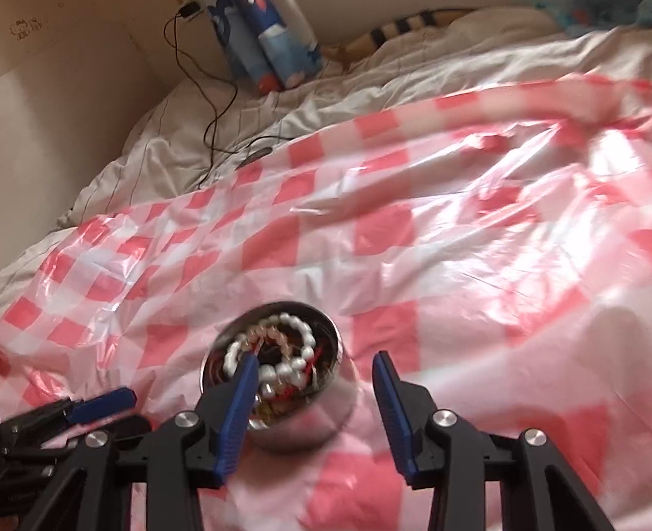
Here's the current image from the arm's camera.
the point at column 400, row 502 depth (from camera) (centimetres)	11.4
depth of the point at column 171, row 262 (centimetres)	38.8
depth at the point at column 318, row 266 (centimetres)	28.1
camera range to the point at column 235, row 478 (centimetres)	16.0
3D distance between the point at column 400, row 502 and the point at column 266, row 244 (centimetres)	25.4
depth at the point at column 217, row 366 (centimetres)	19.9
